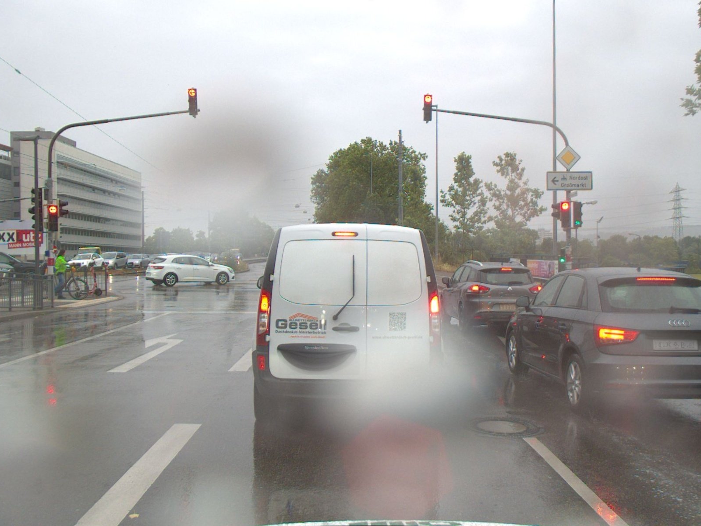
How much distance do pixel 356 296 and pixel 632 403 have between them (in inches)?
112

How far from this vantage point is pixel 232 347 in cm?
614

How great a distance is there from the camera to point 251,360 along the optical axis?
610cm

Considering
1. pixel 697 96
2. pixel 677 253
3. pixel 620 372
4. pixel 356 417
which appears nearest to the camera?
pixel 356 417

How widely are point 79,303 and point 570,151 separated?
1656 centimetres

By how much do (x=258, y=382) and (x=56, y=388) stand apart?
63.5 ft

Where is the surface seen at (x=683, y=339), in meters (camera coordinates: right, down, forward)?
(3.09, 0.68, 6.49)

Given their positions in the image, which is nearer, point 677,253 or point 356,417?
point 356,417

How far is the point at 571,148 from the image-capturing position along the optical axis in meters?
23.4

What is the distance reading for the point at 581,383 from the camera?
701 centimetres

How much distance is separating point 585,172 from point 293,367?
1950 centimetres

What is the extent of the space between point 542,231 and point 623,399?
58.2 ft

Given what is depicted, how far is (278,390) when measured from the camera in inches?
240

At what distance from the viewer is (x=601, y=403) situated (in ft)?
21.8

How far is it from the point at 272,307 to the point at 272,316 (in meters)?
0.08

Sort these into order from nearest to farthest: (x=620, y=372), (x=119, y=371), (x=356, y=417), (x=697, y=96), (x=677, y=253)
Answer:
(x=356, y=417)
(x=620, y=372)
(x=119, y=371)
(x=697, y=96)
(x=677, y=253)

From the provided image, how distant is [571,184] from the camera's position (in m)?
23.4

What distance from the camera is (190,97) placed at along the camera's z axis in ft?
75.4

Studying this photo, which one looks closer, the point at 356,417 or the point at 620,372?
the point at 356,417

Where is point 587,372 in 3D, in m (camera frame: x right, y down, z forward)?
(2.35, 1.04, 6.97)

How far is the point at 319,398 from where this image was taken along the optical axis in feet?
19.9

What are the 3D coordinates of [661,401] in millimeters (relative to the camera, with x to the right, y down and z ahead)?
(2877, 1217, 6474)

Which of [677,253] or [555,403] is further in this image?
[677,253]
